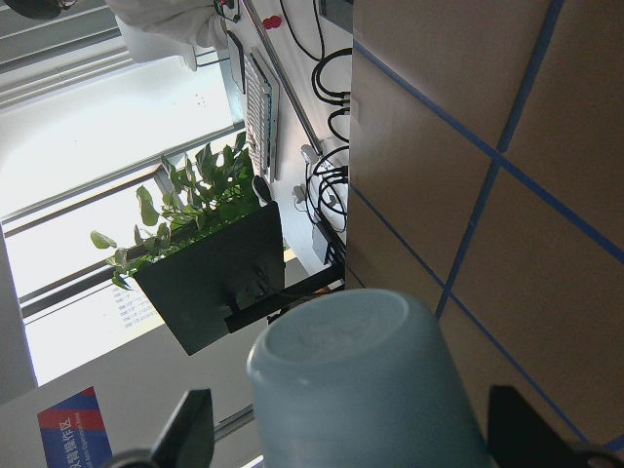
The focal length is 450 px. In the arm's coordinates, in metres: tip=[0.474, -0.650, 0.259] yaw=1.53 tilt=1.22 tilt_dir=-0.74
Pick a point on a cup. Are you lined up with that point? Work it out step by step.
Cup: at (361, 381)
Going straight down, the gripper lands: right of the image
Offset right in the image ≈ 0.009 m (measured in the arm's xy plane; from this camera angle, the point appears left of the landing spot)
Offset up in the image ≈ 0.045 m
Image right, in the arm's axes = (cos(yaw), sin(yaw)) = (cos(1.53), sin(1.53)) = (0.041, 0.999)
Image up, in the arm's axes = (-sin(yaw), cos(yaw)) = (-0.999, 0.041)
Move = offset right * image right + offset up * image up = 0.009 * (0.041, 0.999) + 0.045 * (-0.999, 0.041) = (-0.045, 0.011) m
Goal = tip + move = (0.474, -0.650) + (-0.045, 0.011) = (0.429, -0.639) m
Length of the move = sqrt((-0.045)^2 + 0.011^2) = 0.046 m
Lined up (within 0.02 m)? 0.046 >= 0.02, so no
